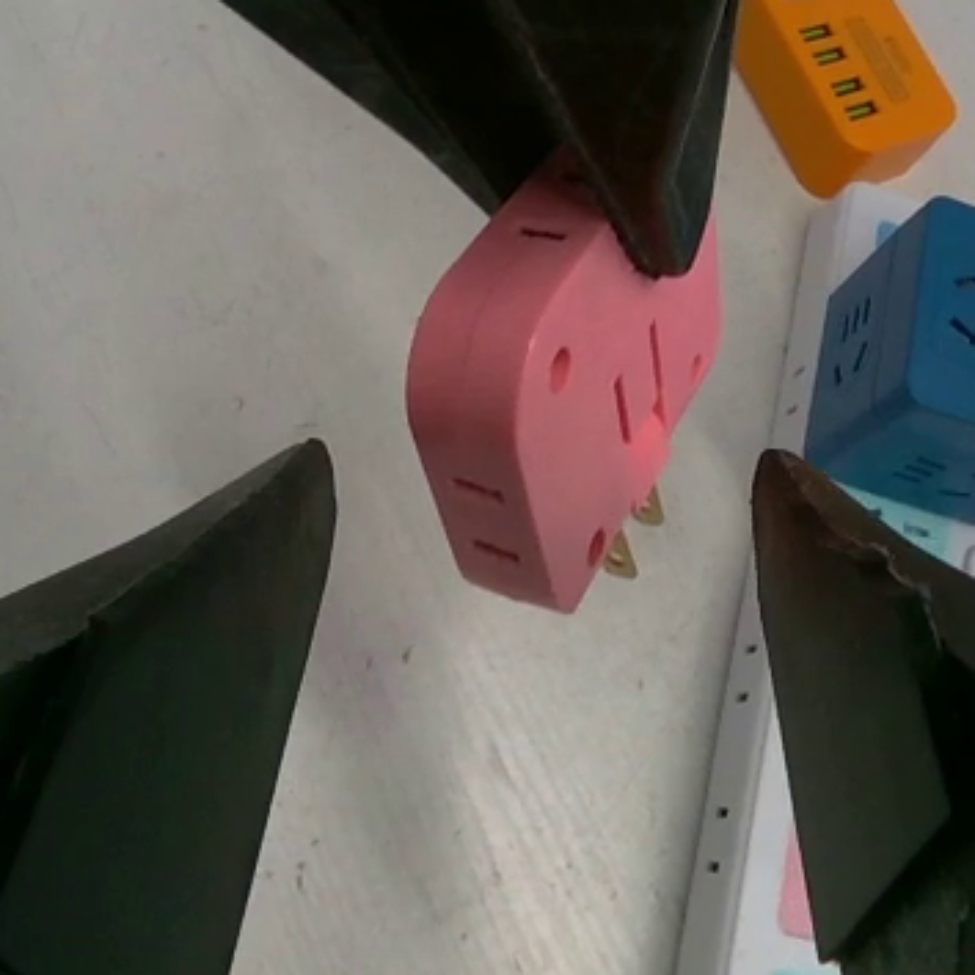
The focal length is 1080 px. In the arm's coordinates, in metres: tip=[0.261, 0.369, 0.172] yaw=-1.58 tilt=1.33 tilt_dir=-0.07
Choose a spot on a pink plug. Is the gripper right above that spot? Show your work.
Pink plug: at (557, 367)
Going straight down, the gripper lands at: (539, 475)
Gap right in the image ~ -0.002 m
Gap up in the image ~ 0.008 m
Image right, in the arm's axes = (cos(yaw), sin(yaw)) = (cos(-1.58), sin(-1.58)) = (-0.009, -1.000)
Image up, in the arm's axes = (-sin(yaw), cos(yaw)) = (1.000, -0.009)
Move = gap right * image right + gap up * image up = -0.002 * (-0.009, -1.000) + 0.008 * (1.000, -0.009) = (0.008, 0.002) m
New position = tip + move = (0.261, 0.369) + (0.008, 0.002) = (0.269, 0.371) m
Length of the move = sqrt(0.008**2 + 0.002**2) = 0.008 m
Lined up (within 0.02 m)? 0.008 < 0.02, so yes
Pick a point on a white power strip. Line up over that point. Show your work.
White power strip: at (745, 932)
Going straight down, the gripper lands at: (539, 475)
Gap right in the image ~ 0.080 m
Gap up in the image ~ -0.065 m
Image right, in the arm's axes = (cos(yaw), sin(yaw)) = (cos(-1.58), sin(-1.58)) = (-0.009, -1.000)
Image up, in the arm's axes = (-sin(yaw), cos(yaw)) = (1.000, -0.009)
Move = gap right * image right + gap up * image up = 0.080 * (-0.009, -1.000) + (-0.065) * (1.000, -0.009) = (-0.066, -0.079) m
New position = tip + move = (0.261, 0.369) + (-0.066, -0.079) = (0.195, 0.290) m
Length of the move = sqrt((-0.066)**2 + (-0.079)**2) = 0.103 m
Lined up to begin with (within 0.02 m)? 0.103 >= 0.02, so no
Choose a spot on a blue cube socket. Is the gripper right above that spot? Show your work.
Blue cube socket: at (973, 400)
Going straight down, the gripper lands at: (539, 475)
Gap right in the image ~ 0.115 m
Gap up in the image ~ 0.048 m
Image right, in the arm's axes = (cos(yaw), sin(yaw)) = (cos(-1.58), sin(-1.58)) = (-0.009, -1.000)
Image up, in the arm's axes = (-sin(yaw), cos(yaw)) = (1.000, -0.009)
Move = gap right * image right + gap up * image up = 0.115 * (-0.009, -1.000) + 0.048 * (1.000, -0.009) = (0.047, -0.115) m
New position = tip + move = (0.261, 0.369) + (0.047, -0.115) = (0.308, 0.254) m
Length of the move = sqrt(0.047**2 + (-0.115)**2) = 0.124 m
Lined up (within 0.02 m)? 0.124 >= 0.02, so no
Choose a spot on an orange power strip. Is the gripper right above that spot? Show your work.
Orange power strip: at (844, 84)
Going straight down, the gripper lands at: (539, 475)
Gap right in the image ~ 0.122 m
Gap up in the image ~ 0.181 m
Image right, in the arm's axes = (cos(yaw), sin(yaw)) = (cos(-1.58), sin(-1.58)) = (-0.009, -1.000)
Image up, in the arm's axes = (-sin(yaw), cos(yaw)) = (1.000, -0.009)
Move = gap right * image right + gap up * image up = 0.122 * (-0.009, -1.000) + 0.181 * (1.000, -0.009) = (0.180, -0.124) m
New position = tip + move = (0.261, 0.369) + (0.180, -0.124) = (0.441, 0.245) m
Length of the move = sqrt(0.180**2 + (-0.124)**2) = 0.219 m
Lined up (within 0.02 m)? 0.219 >= 0.02, so no
